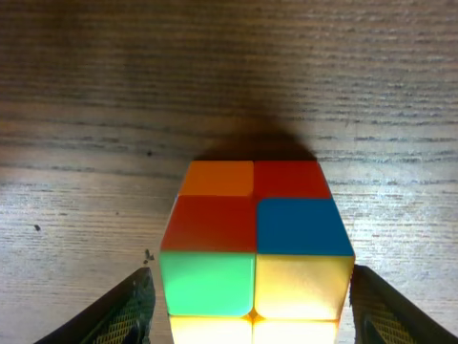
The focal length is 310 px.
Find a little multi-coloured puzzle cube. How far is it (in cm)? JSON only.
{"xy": [259, 257], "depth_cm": 8.0}
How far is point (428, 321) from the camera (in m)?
0.063
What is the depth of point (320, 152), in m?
0.118
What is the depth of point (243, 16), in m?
0.096
